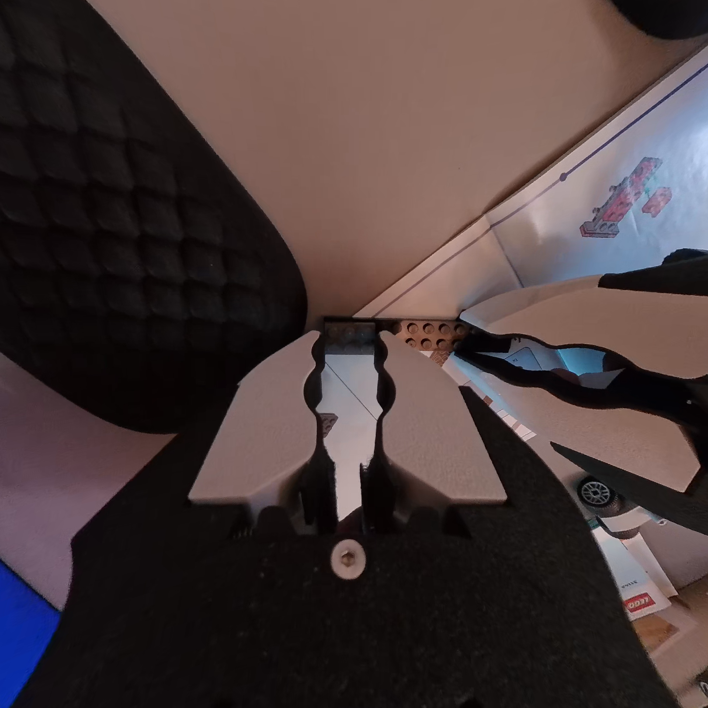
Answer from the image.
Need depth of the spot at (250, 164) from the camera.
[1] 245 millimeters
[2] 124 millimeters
[2]
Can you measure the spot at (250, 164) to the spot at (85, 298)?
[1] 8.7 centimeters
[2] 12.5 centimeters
[1]
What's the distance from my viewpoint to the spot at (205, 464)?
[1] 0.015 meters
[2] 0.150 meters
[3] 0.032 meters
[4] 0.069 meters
[4]
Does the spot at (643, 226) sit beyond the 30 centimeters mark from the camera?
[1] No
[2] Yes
[1]
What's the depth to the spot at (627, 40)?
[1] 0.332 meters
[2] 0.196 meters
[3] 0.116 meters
[3]
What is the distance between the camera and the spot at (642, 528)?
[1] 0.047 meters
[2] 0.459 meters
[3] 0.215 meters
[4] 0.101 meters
[3]
